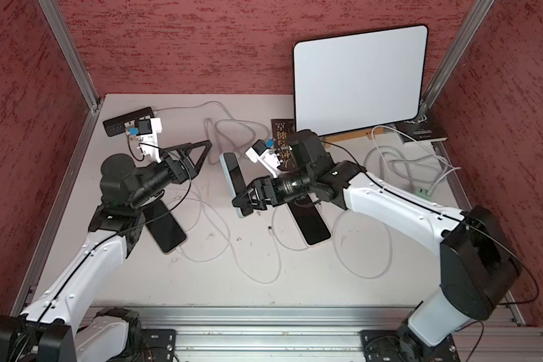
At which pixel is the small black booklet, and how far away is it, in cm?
(425, 128), 115.1 cm
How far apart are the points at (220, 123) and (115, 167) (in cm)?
58.7
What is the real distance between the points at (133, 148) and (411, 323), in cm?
61.8
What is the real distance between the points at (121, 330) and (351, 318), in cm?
62.8
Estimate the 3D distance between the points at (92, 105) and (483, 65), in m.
1.26
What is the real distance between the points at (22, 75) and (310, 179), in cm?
76.4
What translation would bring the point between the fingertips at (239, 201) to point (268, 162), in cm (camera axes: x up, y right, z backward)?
9.1, 6.3, 2.4
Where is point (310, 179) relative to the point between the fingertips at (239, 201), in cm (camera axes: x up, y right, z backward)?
6.4, 14.0, 10.7
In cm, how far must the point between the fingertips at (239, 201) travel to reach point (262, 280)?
22.1
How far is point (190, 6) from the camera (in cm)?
98.7
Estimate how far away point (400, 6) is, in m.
0.99
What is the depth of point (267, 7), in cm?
99.1
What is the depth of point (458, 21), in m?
1.03
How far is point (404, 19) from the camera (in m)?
1.02
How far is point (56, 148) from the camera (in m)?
1.04
